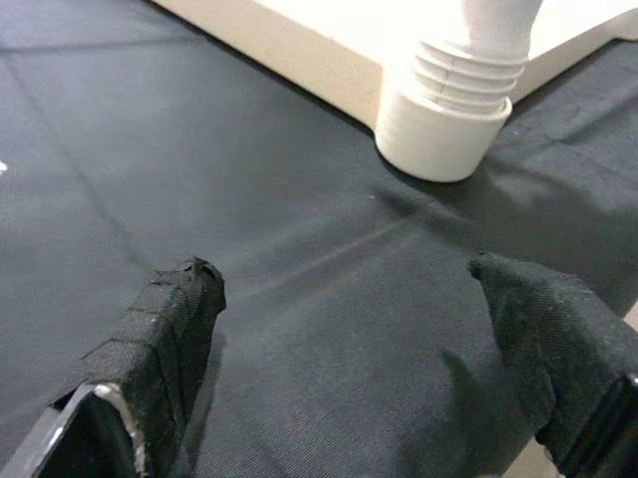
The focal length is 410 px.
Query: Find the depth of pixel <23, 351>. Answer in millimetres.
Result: roughly 120 millimetres
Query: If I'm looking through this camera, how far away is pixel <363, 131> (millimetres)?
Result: roughly 241 millimetres
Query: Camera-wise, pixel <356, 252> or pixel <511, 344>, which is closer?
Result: pixel <511, 344>
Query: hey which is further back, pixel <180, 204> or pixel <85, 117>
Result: pixel <85, 117>
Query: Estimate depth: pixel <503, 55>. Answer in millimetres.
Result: roughly 166 millimetres
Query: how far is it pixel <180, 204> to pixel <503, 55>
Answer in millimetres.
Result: roughly 153 millimetres
